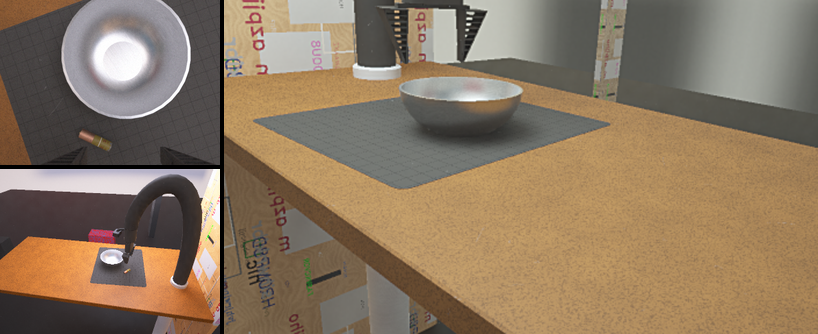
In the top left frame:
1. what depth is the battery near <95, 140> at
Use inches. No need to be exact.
That's 8 in.
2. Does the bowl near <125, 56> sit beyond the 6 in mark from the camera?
yes
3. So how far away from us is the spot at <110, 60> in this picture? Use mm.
It's 222 mm away.
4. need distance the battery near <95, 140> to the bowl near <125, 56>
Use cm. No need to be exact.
Around 13 cm.
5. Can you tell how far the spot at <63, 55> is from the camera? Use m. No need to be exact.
Roughly 0.17 m from the viewpoint.
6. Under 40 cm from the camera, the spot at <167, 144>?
yes
